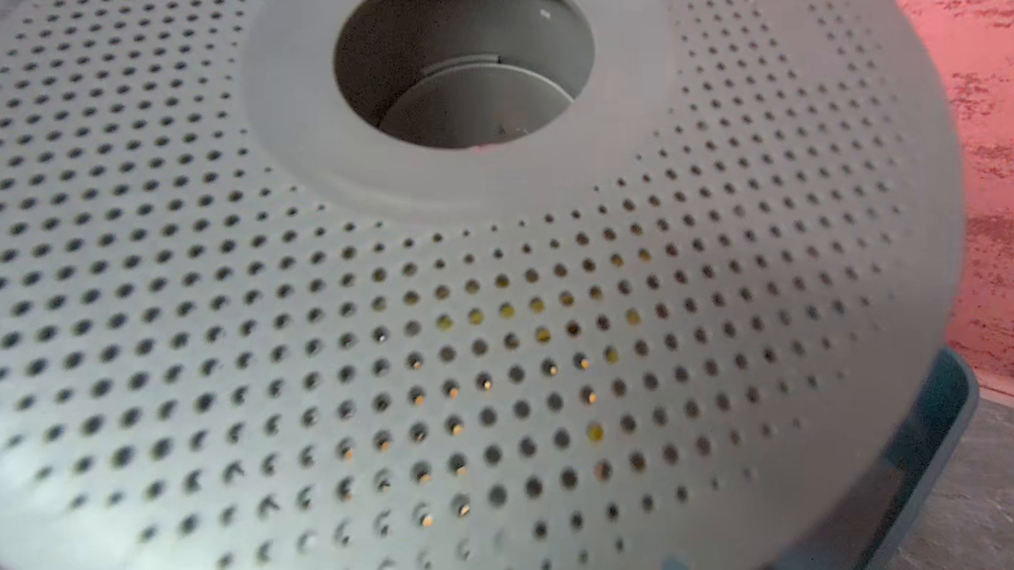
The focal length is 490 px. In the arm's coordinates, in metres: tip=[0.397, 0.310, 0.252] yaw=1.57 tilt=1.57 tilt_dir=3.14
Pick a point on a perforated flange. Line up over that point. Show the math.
Perforated flange: at (344, 425)
Spot straight below the gripper: (559, 521)
Offset right in the image ~ -0.023 m
Offset up in the image ~ -0.013 m, ignoring height (the point only appears above the landing spot because of the viewpoint)
Image right, in the arm's axes = (cos(yaw), sin(yaw)) = (cos(1.57), sin(1.57)) = (0.001, 1.000)
Image up, in the arm's axes = (-sin(yaw), cos(yaw)) = (-1.000, 0.001)
Move = offset right * image right + offset up * image up = -0.023 * (0.001, 1.000) + (-0.013) * (-1.000, 0.001) = (0.013, -0.023) m
Goal = tip + move = (0.397, 0.310) + (0.013, -0.023) = (0.410, 0.287) m
Length of the move = sqrt(0.013**2 + (-0.023)**2) = 0.026 m
Already lined up (within 0.02 m)? 0.026 >= 0.02, so no
